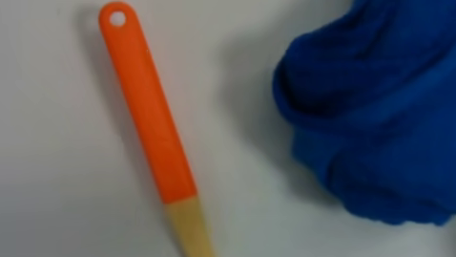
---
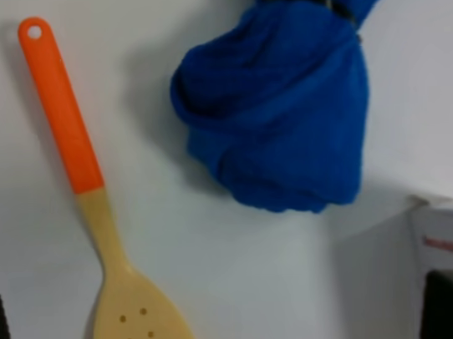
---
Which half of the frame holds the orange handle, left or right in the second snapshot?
left
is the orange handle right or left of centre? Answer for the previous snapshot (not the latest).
left
